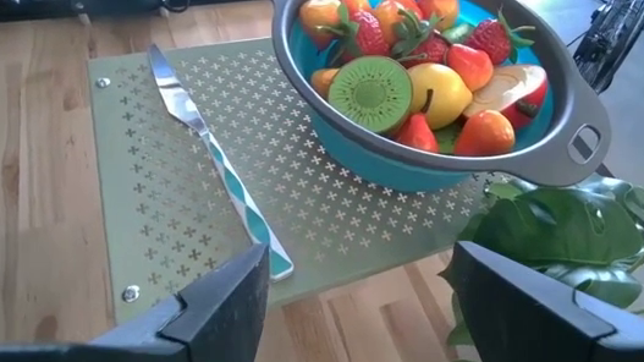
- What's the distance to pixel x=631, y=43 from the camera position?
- 1590 mm.
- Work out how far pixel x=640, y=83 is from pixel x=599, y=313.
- Close to 2711 mm.
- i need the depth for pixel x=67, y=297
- The camera is 356 mm from pixel x=67, y=297.
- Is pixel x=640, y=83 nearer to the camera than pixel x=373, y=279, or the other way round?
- The nearer one is pixel x=373, y=279.
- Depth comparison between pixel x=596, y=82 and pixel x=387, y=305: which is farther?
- That would be pixel x=596, y=82.
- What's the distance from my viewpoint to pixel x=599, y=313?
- It's about 64 mm away.
